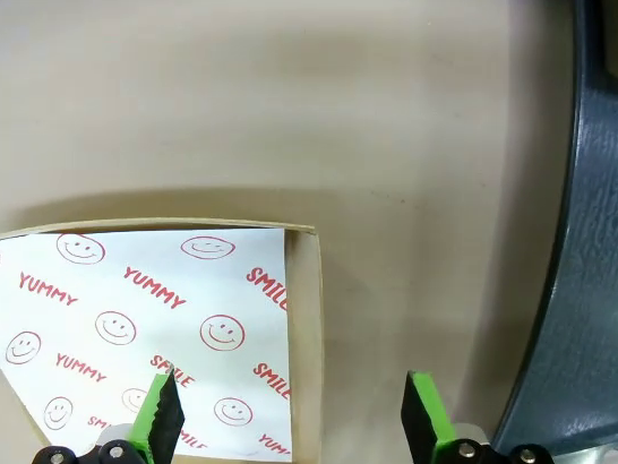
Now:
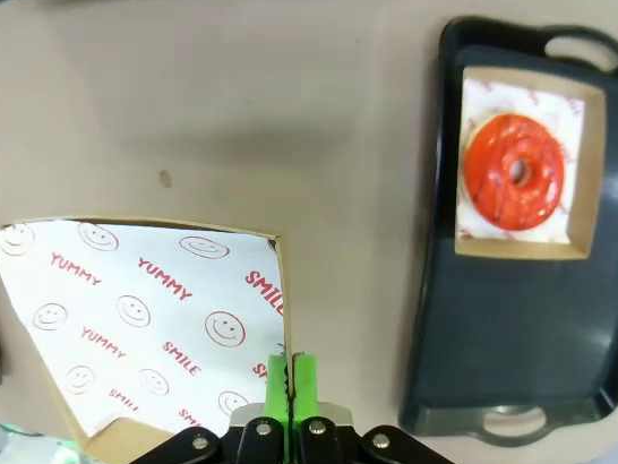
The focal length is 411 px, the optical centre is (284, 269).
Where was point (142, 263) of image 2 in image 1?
moved
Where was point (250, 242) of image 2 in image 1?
moved
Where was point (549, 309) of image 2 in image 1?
out of view
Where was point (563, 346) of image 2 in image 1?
out of view
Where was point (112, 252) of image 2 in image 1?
moved
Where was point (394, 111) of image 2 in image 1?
out of view
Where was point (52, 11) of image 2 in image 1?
out of view
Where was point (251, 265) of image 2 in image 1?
moved
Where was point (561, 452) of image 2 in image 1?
out of view
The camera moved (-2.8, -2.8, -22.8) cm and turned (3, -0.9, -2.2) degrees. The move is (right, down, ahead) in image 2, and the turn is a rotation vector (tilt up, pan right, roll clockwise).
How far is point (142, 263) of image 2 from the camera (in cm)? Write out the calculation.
Same point in image 1: it moved, so can't triangulate
Estimated depth ≈ 15.2 cm
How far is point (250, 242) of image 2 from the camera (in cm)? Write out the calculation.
Same point in image 1: it moved, so can't triangulate
Estimated depth ≈ 14.1 cm
